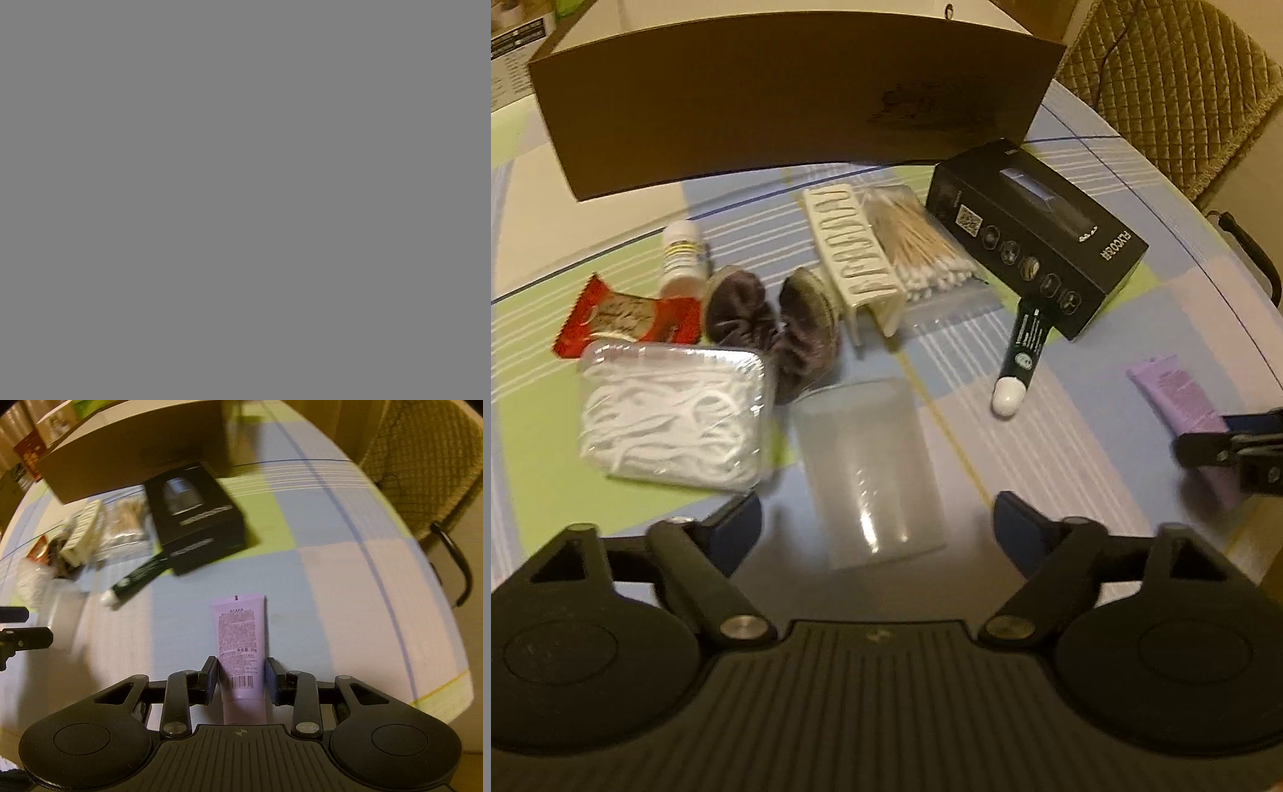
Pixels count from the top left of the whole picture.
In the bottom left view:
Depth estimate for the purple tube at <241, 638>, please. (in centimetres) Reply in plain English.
Roughly 15.2 cm.
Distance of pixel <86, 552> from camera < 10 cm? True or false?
false
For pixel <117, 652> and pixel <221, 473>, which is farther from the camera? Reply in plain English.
Pixel <221, 473> is the more distant one.
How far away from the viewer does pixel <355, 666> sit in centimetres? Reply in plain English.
The camera is 16.9 cm from pixel <355, 666>.
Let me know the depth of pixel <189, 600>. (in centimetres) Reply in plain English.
Its depth is about 20.2 cm.
